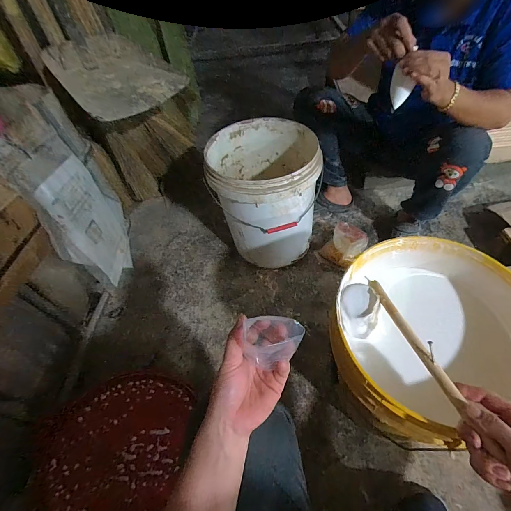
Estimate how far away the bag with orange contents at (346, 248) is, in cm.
96.9
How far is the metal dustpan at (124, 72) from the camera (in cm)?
83.4
